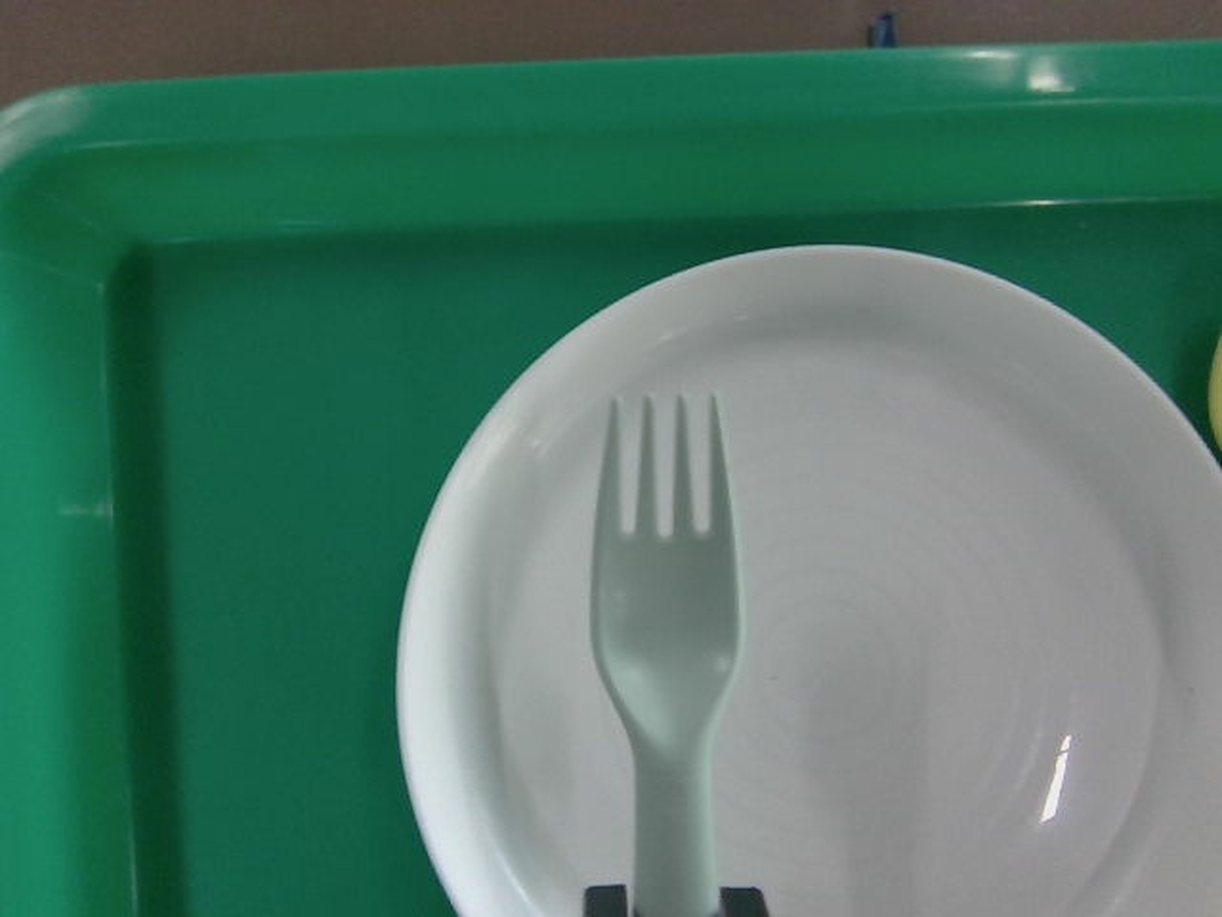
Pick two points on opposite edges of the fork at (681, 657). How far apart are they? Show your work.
Physical span ≈ 2.9 cm
Endpoints: (594, 657), (736, 657)
Apparent span = 736 - 594 = 142 px
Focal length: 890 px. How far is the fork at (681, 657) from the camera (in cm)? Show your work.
Distance = focal length · physical span / apparent span = 890 · 2.9 / 142 = 18.2 cm
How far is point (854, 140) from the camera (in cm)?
18.5
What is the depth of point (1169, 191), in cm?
20.7
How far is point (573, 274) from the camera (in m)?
0.209
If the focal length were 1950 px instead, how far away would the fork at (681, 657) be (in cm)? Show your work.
Distance = focal length · physical span / apparent span = 1950 · 2.9 / 142 = 39.8 cm
